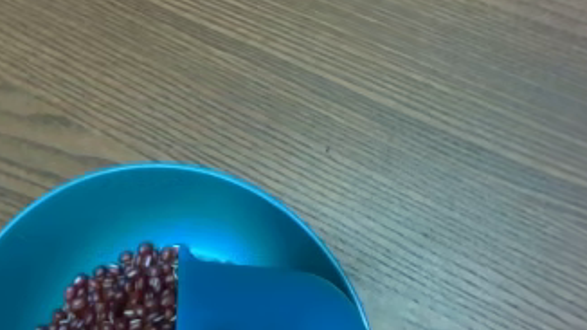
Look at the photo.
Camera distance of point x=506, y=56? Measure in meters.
0.350 meters
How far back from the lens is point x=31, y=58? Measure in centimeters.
35.1 centimeters
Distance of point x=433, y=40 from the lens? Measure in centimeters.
35.4 centimeters
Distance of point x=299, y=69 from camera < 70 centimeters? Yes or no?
yes
